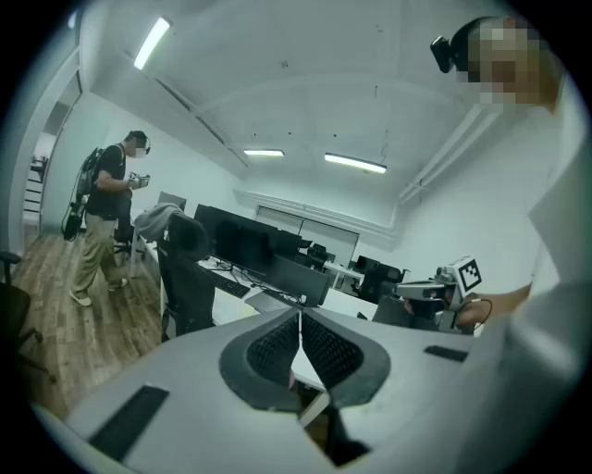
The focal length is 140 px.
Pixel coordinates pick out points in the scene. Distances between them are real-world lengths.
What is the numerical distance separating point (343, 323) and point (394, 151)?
3366 millimetres

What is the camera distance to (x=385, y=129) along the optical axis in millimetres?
1867

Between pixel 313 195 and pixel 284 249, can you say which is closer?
pixel 284 249

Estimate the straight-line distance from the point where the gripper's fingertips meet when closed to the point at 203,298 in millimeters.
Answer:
514

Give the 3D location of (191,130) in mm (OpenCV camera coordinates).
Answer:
(-2846, -2868, 2622)

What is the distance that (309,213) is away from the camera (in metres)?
3.96

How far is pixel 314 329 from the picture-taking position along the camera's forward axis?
0.294 feet

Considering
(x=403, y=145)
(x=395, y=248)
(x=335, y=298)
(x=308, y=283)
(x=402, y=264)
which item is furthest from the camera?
(x=395, y=248)

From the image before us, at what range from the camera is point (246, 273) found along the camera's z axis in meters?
1.16

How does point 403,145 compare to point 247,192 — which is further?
point 247,192

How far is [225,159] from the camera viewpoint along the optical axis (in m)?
4.04

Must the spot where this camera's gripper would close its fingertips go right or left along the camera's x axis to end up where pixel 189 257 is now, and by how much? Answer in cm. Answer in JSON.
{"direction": "left", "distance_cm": 40.8}

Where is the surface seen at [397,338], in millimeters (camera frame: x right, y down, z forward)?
(49, 50, 50)

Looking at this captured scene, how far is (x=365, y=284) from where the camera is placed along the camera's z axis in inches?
60.76

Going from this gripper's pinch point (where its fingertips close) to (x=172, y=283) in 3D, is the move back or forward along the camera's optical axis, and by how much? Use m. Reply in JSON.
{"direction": "forward", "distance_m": 0.327}

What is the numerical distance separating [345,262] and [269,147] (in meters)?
4.05

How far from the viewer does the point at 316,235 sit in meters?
4.20

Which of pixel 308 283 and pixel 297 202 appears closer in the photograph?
pixel 308 283

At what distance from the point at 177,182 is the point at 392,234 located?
571.0cm

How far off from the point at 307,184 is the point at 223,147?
10.106 feet

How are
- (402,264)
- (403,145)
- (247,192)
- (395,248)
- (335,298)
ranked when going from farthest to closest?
(247,192), (395,248), (402,264), (403,145), (335,298)

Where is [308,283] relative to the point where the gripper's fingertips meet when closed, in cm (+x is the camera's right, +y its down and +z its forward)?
(7.1, 28.4, 86.4)

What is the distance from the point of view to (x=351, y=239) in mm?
3873

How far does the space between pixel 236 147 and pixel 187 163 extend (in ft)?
5.46

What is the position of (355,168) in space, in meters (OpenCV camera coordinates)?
(1.505, -1.767, 3.242)

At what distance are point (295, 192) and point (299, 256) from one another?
2.84 metres

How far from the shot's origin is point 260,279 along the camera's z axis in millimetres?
1111
